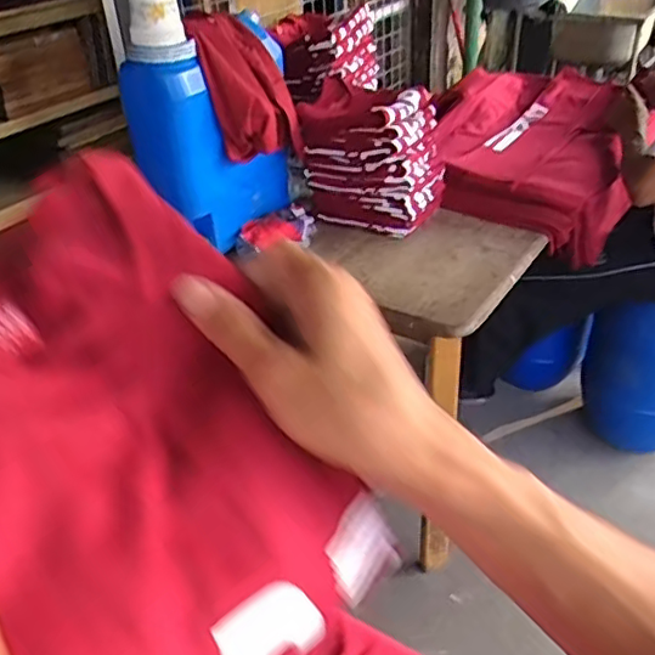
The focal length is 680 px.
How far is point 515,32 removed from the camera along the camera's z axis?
94.86 inches

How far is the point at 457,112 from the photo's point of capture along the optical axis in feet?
5.577

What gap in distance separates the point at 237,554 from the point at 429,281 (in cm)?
104.8

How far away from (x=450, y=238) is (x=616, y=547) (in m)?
1.170

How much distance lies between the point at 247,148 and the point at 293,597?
1.105m

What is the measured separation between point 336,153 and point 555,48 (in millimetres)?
1350

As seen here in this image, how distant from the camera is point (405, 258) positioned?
1.344m

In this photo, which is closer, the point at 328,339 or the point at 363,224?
the point at 328,339

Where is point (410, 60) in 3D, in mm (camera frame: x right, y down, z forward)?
(269, -871, 2222)

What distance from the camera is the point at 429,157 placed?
4.520 ft

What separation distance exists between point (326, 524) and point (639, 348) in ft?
4.863

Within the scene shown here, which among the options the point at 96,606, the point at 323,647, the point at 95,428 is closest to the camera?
the point at 96,606

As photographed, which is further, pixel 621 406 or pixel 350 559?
pixel 621 406

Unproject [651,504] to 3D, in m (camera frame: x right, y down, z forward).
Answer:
(0.774, 0.423, 1.616)

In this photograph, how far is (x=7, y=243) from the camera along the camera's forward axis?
307mm

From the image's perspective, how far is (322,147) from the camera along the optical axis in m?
1.388

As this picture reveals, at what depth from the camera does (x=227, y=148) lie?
1259mm

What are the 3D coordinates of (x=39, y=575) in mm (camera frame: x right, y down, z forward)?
(-94, 81, 219)

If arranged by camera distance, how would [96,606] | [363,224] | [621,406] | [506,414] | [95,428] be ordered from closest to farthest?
[96,606] < [95,428] < [363,224] < [621,406] < [506,414]

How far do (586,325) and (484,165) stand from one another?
1.732 feet

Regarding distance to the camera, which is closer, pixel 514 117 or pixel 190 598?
pixel 190 598

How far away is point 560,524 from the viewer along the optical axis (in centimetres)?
27.3

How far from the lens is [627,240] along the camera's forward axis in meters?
1.475
